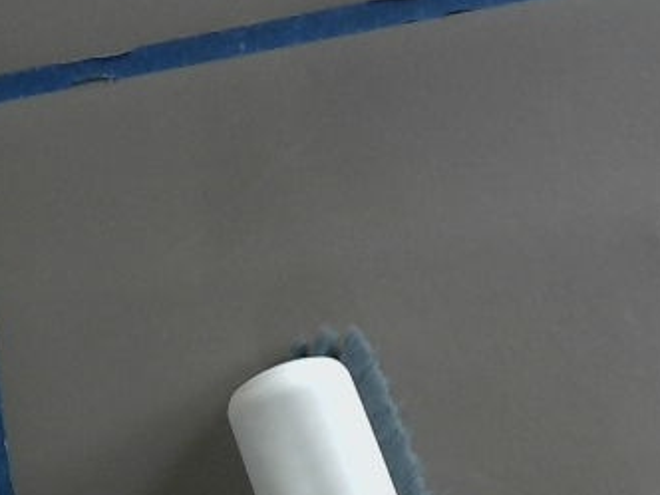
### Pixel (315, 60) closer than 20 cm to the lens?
no

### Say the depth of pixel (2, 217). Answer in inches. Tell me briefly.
The camera is separated from pixel (2, 217) by 14.0 in.

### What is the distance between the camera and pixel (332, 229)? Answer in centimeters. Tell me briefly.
The camera sees pixel (332, 229) at a depth of 32.4 cm.

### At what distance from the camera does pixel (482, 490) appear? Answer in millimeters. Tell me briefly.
From where the picture was taken, pixel (482, 490) is about 308 mm away.

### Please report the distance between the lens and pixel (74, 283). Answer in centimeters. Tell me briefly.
Pixel (74, 283) appears at a camera distance of 34.9 cm.

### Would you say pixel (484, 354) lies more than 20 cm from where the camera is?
yes

